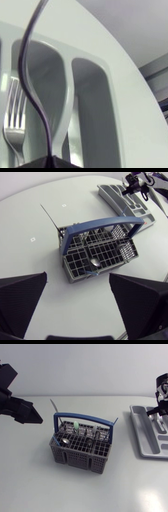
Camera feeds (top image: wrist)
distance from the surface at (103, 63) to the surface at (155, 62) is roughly 27.7 centimeters
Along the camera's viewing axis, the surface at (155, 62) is 48.3 centimeters out.
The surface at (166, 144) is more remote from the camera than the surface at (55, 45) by 22.7 centimeters.
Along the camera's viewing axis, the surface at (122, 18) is 62.4 centimeters out.
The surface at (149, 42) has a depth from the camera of 78.7 centimeters.
